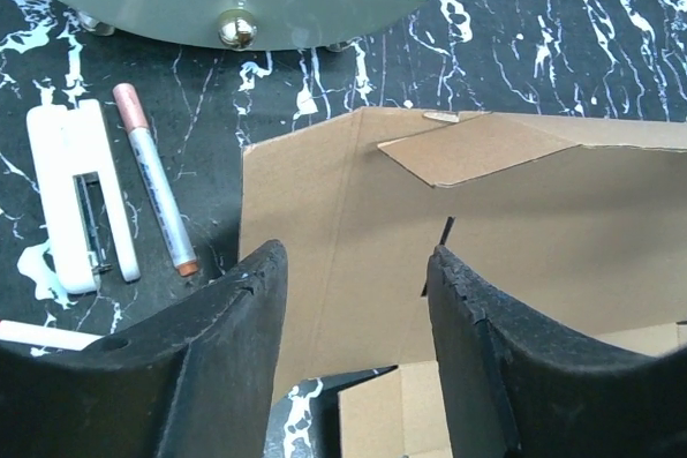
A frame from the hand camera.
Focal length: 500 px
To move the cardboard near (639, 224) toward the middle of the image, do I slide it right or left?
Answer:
left
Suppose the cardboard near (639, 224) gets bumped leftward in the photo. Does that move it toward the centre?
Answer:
yes
